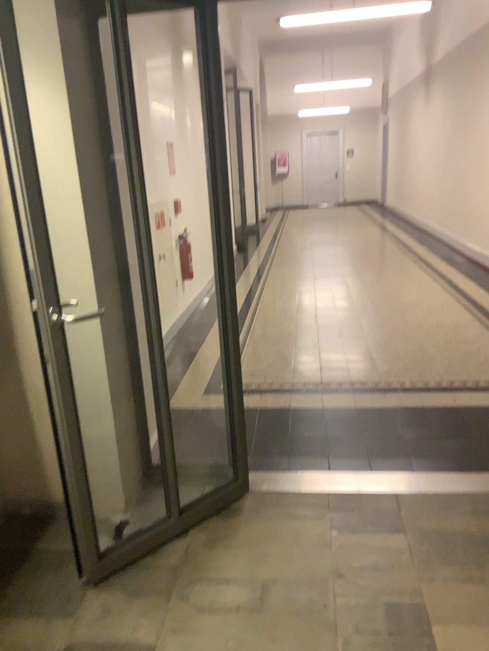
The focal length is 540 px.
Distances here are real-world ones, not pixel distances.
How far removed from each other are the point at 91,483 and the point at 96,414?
12.5 inches

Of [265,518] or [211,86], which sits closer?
[211,86]

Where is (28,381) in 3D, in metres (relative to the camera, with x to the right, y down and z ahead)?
(-0.91, 0.27, 2.28)

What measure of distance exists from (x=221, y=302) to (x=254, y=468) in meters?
0.85

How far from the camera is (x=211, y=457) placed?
103 inches

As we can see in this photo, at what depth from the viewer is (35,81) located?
1.93 m

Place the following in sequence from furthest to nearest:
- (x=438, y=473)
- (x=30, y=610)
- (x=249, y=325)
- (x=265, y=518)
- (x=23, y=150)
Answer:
(x=249, y=325) > (x=438, y=473) > (x=265, y=518) > (x=30, y=610) > (x=23, y=150)

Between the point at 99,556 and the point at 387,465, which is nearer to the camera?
the point at 99,556

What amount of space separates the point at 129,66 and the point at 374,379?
106 inches

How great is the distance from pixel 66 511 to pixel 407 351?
293 centimetres

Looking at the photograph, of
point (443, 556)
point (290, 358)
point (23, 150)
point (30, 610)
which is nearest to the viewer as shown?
point (23, 150)

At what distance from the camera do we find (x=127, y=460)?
7.97 feet

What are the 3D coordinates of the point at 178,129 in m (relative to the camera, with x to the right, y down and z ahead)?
(-0.26, -0.77, 2.19)

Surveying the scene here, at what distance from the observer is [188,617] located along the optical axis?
1.80 metres

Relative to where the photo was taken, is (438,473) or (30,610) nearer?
(30,610)

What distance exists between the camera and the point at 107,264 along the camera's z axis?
86.8 inches

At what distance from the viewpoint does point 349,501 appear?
7.91ft

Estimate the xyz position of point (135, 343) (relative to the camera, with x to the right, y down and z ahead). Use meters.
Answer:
(-0.45, 0.10, 2.23)

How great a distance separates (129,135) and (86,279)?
2.10 feet

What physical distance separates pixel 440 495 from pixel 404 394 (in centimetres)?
103

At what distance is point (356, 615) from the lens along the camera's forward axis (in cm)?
176

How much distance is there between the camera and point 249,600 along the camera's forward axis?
6.12 ft

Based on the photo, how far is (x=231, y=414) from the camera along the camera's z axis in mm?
2418
